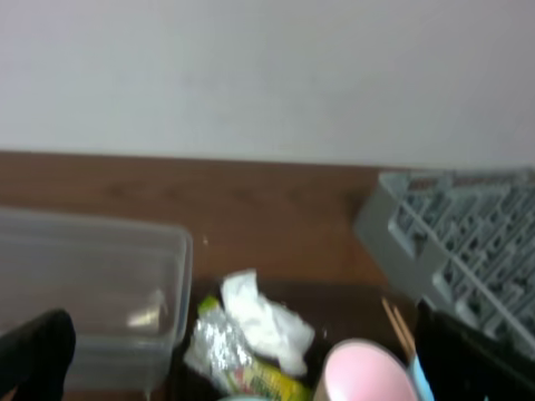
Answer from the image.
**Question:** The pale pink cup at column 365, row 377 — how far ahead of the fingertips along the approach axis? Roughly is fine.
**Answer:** About 14 cm

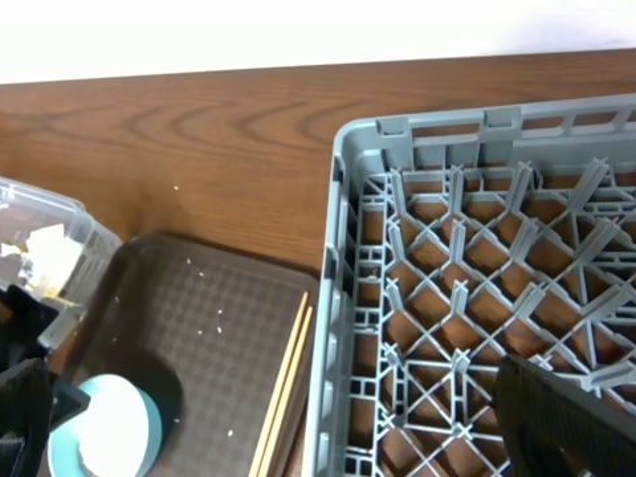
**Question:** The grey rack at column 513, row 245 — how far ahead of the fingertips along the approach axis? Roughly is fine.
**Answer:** About 29 cm

